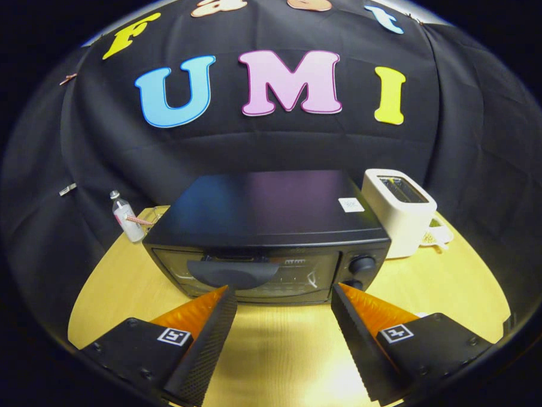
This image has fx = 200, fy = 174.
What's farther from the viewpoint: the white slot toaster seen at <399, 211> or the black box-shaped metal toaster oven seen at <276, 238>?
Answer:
white slot toaster
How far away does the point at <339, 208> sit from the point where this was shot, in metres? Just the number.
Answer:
0.250
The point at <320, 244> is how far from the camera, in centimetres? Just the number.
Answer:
19.4
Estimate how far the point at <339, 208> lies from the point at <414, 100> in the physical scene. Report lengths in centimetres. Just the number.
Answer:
86.9
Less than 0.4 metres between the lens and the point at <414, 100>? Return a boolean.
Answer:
False
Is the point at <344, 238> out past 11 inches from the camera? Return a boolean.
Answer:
False
